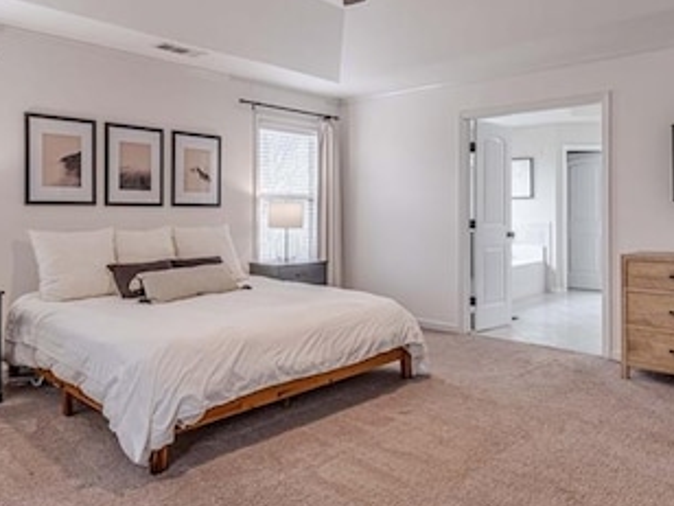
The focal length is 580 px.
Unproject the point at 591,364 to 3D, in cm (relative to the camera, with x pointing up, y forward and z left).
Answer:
(-86, 458, -199)

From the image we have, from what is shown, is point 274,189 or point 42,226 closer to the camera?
point 42,226

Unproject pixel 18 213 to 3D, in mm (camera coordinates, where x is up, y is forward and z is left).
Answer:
(293, 4229, 2322)

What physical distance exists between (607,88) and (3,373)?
5.04 meters

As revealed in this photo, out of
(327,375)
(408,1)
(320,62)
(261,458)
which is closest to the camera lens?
(261,458)

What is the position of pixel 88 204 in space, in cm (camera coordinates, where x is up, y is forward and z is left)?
(39, 460, 197)

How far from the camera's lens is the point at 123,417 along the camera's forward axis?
2.72 m

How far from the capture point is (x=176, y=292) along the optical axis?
390cm

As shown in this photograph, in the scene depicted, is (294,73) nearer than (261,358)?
No

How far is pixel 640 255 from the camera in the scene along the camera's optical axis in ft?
13.4

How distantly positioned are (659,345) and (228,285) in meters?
3.03

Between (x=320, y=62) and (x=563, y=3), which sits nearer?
(x=563, y=3)

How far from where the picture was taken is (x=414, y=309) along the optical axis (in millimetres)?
6085

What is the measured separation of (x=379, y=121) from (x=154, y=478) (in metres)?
4.58

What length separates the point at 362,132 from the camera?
6.47m

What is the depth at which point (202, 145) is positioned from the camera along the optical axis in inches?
208

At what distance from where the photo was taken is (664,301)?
3977 mm

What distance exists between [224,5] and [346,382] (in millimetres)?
2833

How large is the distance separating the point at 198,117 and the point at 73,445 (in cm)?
315

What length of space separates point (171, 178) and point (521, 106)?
3204mm

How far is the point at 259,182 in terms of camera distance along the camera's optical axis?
19.0 ft

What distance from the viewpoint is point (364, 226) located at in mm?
6497

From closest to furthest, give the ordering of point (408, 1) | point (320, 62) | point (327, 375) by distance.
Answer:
point (327, 375)
point (408, 1)
point (320, 62)
